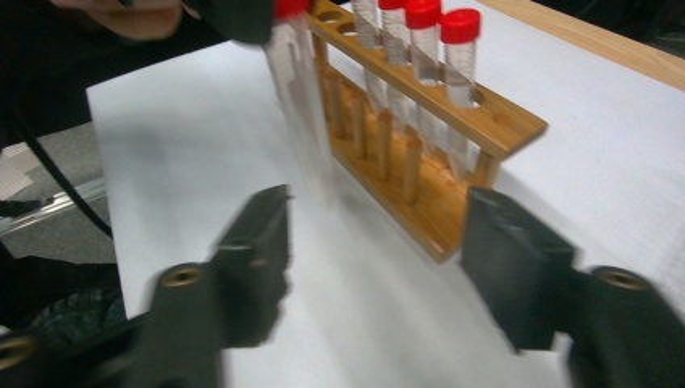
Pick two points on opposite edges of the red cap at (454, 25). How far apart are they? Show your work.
True size ≈ 1.8 cm
Endpoints: (441, 25), (479, 25)
Size in the image = 479 − 441 = 38 px
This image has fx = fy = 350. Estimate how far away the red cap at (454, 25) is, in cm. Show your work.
Depth = focal length × true size / size in the image = 350 × 1.8 / 38 = 16.6 cm
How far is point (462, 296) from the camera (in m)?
0.22
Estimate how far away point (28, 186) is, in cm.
127.1
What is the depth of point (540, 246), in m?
0.07
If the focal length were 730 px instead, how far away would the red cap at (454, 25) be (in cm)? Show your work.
Depth = focal length × true size / size in the image = 730 × 1.8 / 38 = 34.6 cm
